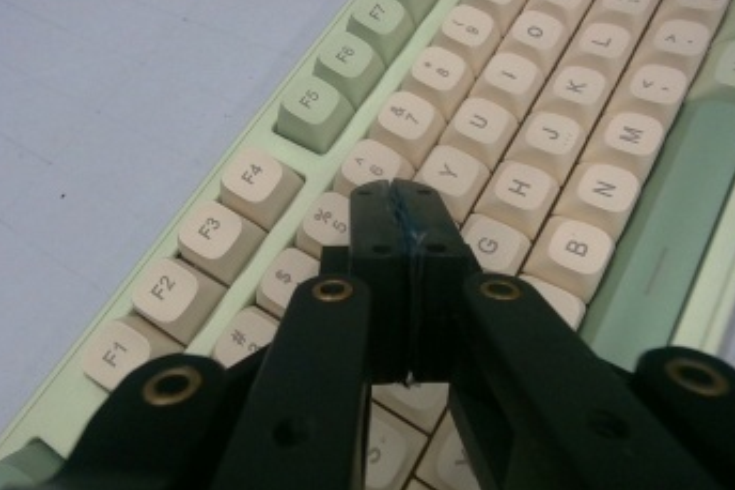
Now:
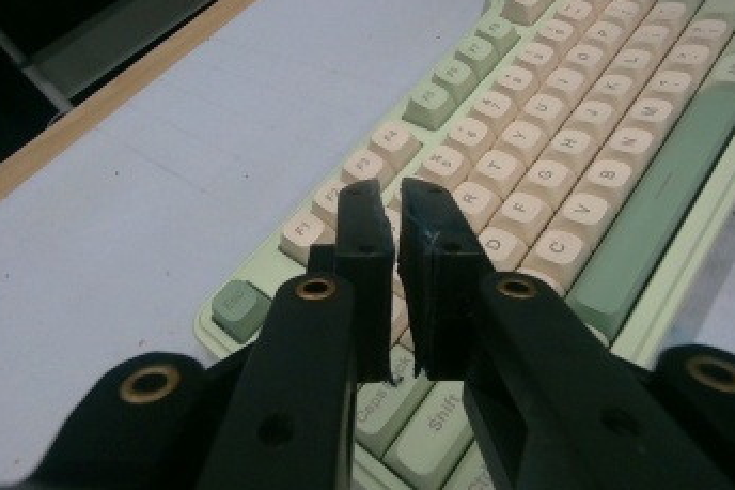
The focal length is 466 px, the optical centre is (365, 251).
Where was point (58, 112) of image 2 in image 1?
out of view
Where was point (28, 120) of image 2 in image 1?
out of view
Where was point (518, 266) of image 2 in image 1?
hidden
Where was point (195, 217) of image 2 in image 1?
out of view
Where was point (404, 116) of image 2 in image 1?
[276, 129]
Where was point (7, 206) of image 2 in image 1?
out of view
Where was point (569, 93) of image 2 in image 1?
[517, 97]
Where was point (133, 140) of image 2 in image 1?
out of view
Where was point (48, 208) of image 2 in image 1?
out of view
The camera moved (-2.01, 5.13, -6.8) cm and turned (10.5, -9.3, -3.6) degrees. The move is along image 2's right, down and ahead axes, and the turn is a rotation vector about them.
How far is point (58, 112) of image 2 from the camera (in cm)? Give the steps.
Match in image 1: out of view, so can't triangulate
Depth by eye ≈ 141.8 cm
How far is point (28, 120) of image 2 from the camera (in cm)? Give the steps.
Match in image 1: out of view, so can't triangulate
Depth by eye ≈ 140.1 cm
